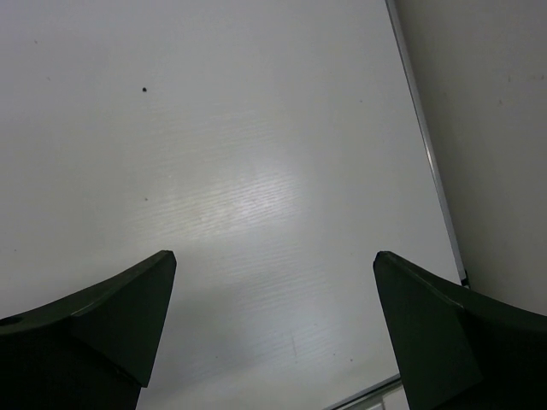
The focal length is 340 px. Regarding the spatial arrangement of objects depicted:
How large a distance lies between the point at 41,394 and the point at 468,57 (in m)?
0.447

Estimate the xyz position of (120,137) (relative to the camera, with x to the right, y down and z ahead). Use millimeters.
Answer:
(-139, -62, 290)

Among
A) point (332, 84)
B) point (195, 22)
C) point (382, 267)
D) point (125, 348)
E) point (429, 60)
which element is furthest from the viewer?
point (429, 60)

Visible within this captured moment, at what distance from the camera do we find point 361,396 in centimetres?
33.7

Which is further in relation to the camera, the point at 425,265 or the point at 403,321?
the point at 425,265

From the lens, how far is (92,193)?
280 millimetres

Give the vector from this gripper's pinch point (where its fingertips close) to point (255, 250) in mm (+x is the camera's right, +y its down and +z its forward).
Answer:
(-20, 18, 169)

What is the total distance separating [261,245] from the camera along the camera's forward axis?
32.0 centimetres

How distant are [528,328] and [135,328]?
0.346 ft

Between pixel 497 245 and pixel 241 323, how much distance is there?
0.306 meters

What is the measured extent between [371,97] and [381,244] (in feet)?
0.537

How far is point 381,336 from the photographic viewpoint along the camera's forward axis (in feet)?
1.152

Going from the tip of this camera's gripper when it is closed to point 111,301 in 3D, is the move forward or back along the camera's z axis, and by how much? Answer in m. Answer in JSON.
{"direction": "back", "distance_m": 0.056}

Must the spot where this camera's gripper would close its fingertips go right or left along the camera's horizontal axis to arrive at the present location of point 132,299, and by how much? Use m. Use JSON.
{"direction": "left", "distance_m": 0.044}

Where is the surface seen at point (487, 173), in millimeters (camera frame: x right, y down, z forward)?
(239, -41, 383)

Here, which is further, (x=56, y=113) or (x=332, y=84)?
(x=332, y=84)

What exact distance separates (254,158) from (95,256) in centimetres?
16.3

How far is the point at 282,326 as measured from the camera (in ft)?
1.047

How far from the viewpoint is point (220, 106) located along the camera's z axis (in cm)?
32.1

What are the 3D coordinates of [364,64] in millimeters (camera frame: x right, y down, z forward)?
(95, -163, 377)

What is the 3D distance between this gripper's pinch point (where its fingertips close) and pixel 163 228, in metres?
0.176

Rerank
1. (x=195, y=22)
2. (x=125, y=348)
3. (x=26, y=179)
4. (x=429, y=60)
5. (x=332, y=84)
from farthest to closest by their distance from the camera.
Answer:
1. (x=429, y=60)
2. (x=332, y=84)
3. (x=195, y=22)
4. (x=26, y=179)
5. (x=125, y=348)

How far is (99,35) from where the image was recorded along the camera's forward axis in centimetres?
29.3

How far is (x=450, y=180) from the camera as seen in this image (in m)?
0.420

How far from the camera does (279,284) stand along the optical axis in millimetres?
323

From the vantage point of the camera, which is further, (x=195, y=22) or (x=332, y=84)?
(x=332, y=84)

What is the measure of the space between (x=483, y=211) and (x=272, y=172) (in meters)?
0.260
